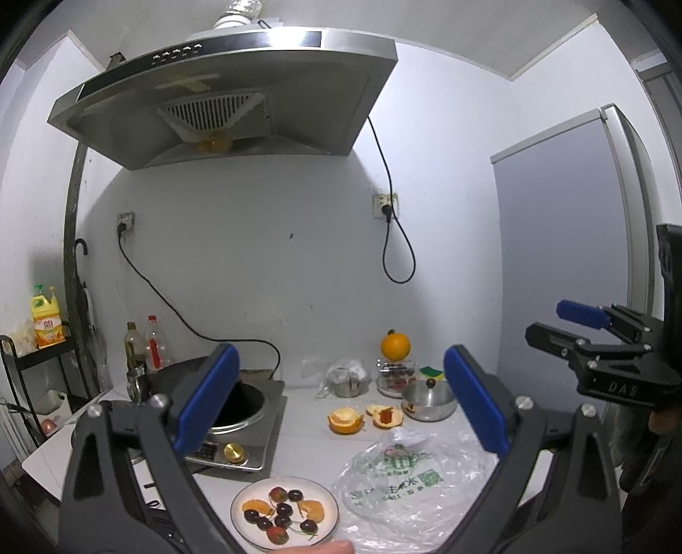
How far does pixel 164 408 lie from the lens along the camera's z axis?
6.5 cm

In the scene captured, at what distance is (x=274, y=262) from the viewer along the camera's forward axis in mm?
847

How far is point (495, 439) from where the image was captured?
0.209ft

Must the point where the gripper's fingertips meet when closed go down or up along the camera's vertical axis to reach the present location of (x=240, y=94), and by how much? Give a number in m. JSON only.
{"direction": "up", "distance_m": 0.504}

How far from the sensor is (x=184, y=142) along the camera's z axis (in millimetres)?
730

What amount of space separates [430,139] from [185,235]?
1.01m

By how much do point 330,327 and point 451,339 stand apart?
0.49 meters

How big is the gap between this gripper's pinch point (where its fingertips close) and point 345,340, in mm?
781

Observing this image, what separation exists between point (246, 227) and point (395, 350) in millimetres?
624

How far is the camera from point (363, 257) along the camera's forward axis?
0.89 meters

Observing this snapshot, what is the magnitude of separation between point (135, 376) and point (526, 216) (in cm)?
131.5

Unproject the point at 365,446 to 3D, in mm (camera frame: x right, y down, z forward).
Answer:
(63, 411, 527)

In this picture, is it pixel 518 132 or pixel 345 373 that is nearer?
pixel 345 373

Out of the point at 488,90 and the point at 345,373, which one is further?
the point at 488,90

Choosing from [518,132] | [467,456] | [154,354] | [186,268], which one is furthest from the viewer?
[518,132]

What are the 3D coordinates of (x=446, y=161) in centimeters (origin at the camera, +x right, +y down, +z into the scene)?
(44.2, -46.6, 93.8)

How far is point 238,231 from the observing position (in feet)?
2.71

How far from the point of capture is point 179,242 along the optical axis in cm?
79.0

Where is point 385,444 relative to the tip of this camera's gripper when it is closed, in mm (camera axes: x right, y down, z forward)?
(93, 308, 312)

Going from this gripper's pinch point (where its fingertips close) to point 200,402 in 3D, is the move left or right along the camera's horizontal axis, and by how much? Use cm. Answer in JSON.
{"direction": "left", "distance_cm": 4.9}

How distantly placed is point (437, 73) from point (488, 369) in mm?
1433

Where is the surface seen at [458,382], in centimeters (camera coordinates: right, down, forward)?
(5.2, 4.7, 9.9)

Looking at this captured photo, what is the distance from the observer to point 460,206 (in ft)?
3.12

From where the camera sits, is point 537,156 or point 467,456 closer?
point 467,456

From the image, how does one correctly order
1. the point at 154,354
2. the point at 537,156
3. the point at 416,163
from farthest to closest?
the point at 416,163, the point at 154,354, the point at 537,156

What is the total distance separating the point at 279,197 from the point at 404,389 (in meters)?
0.73

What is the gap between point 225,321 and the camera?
82.3 centimetres
